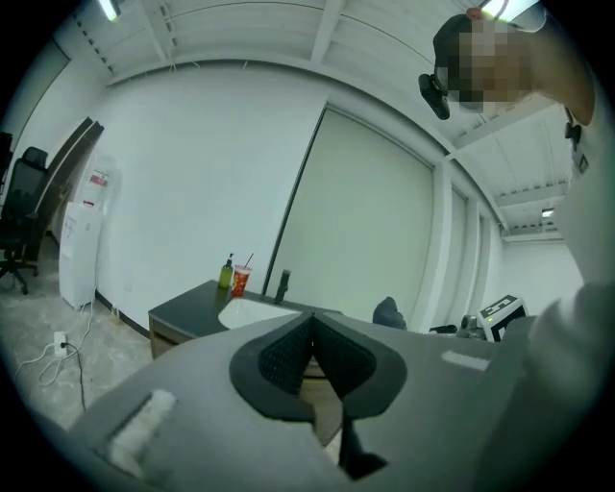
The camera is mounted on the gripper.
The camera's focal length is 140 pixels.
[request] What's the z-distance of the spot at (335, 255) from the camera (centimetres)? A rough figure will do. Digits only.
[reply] 110
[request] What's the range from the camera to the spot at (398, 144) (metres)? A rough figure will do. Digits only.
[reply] 1.25
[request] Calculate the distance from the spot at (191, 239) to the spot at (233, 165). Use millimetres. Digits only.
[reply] 553
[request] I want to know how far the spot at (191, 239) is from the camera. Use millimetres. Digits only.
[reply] 764
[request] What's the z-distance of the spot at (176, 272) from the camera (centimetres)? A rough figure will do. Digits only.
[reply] 73
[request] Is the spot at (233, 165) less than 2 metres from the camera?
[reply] yes
